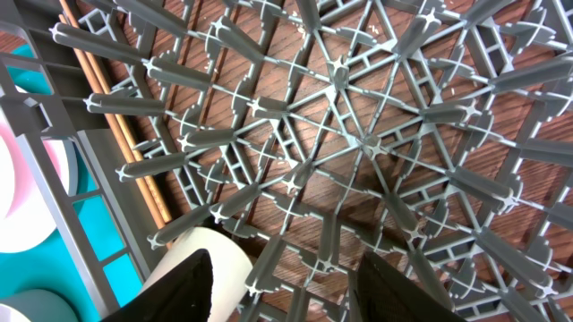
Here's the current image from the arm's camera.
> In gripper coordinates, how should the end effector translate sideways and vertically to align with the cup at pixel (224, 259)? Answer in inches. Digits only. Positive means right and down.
(-1.8, 3.6)
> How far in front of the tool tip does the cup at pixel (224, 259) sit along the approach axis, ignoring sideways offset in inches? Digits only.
3.8
